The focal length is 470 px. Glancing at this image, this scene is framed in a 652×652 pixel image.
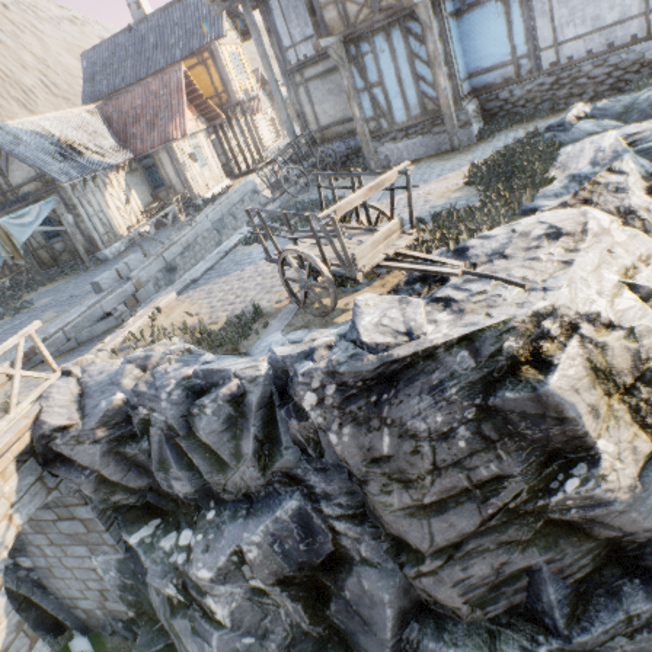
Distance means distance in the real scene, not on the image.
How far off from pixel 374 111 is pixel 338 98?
297cm

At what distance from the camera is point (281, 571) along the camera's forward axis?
6763 millimetres

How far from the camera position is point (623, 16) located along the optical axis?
40.6 feet

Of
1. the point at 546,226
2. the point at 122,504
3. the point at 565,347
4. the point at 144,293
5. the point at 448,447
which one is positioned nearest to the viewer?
the point at 565,347

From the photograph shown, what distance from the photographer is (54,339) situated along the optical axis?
11581mm

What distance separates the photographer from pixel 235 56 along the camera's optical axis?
25.4m

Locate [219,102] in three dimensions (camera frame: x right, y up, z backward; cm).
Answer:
(-605, 1249, -2498)

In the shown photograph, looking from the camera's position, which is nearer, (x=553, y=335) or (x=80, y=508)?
(x=553, y=335)

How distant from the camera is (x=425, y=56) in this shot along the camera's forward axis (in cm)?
1313

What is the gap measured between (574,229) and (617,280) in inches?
29.7

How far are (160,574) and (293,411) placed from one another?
3948 mm

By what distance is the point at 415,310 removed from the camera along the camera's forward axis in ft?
18.8

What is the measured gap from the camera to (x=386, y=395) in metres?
5.52

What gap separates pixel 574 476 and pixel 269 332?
4338 mm

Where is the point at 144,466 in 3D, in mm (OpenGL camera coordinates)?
(-2958, -2262, -7375)

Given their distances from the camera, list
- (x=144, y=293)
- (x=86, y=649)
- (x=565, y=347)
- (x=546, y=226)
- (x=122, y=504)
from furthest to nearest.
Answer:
(x=144, y=293)
(x=86, y=649)
(x=122, y=504)
(x=546, y=226)
(x=565, y=347)

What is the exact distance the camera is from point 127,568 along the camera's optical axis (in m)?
9.20

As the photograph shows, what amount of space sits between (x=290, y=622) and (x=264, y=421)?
323 centimetres

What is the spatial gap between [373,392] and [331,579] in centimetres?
317

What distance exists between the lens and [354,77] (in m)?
14.2

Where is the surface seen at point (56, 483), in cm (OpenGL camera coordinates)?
(-478, -278, -789)

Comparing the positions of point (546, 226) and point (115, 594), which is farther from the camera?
point (115, 594)

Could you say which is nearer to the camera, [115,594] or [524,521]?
[524,521]
